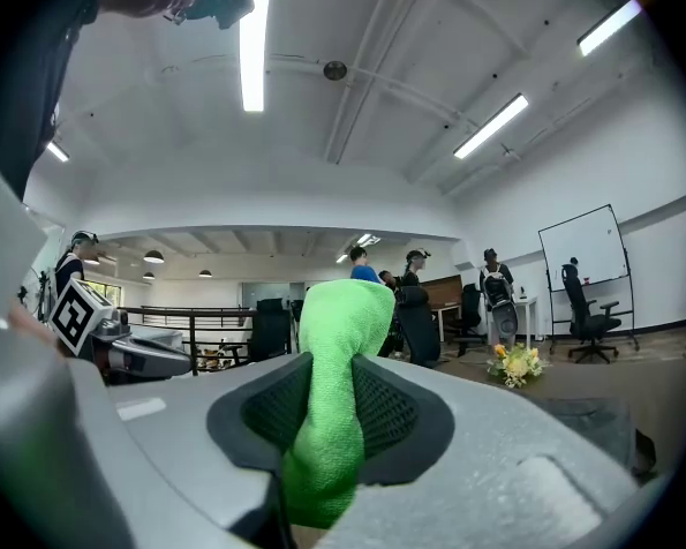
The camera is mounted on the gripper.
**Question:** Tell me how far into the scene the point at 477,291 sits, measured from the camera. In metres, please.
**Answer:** Close to 2.964 m.

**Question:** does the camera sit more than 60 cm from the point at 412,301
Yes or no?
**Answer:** Yes

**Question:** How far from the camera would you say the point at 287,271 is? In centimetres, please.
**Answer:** About 514.0 cm from the camera.

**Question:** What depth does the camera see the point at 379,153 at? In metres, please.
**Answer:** The point at 379,153 sits about 2.569 m away.

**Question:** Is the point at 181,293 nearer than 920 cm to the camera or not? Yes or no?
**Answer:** Yes

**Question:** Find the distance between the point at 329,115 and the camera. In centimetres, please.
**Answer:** Depth: 185.1 cm.

